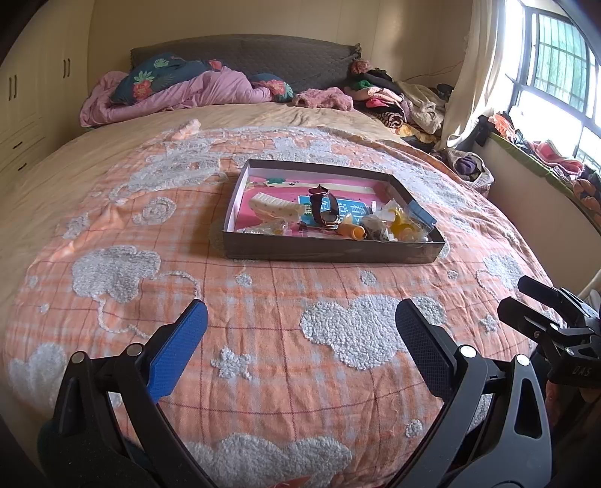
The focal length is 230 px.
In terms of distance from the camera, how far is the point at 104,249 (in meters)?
0.241

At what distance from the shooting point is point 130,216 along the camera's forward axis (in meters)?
0.307

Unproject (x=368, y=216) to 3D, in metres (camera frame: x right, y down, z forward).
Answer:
(0.103, -0.035, 0.335)

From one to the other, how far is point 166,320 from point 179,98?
4.784ft

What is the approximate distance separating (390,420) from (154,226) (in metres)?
0.380

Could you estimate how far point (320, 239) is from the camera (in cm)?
26.2

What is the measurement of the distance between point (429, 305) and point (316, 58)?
2136mm

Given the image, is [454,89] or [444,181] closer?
[444,181]

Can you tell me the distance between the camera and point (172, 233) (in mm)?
289

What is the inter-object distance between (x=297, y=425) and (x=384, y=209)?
311mm

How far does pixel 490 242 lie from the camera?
0.376 metres

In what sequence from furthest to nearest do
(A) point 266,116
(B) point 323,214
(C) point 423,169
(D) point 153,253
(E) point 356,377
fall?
(A) point 266,116 → (C) point 423,169 → (B) point 323,214 → (D) point 153,253 → (E) point 356,377

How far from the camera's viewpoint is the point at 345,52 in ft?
5.134

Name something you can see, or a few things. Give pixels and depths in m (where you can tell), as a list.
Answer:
- orange spiral hair tie (351, 231)
- shallow dark box (331, 256): 0.281 m
- dark red watch (322, 210)
- orange patterned bedspread (262, 300): 0.231 m
- cream hair clip (272, 208): 0.301 m

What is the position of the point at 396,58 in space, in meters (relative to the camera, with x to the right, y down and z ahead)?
(0.996, -1.875, 1.692)

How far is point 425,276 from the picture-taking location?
0.286m

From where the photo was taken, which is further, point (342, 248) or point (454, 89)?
point (454, 89)

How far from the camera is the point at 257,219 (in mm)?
331
